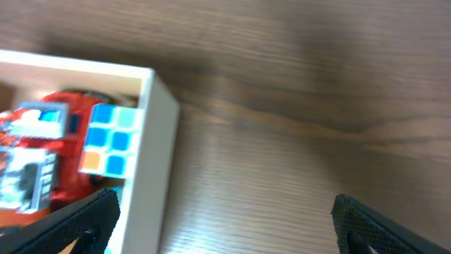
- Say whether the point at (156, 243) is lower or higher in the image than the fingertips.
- lower
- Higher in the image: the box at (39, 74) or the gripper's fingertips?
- the box at (39, 74)
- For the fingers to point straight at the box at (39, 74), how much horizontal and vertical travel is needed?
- left: 15 cm, up: 3 cm
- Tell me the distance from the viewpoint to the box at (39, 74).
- 18 cm
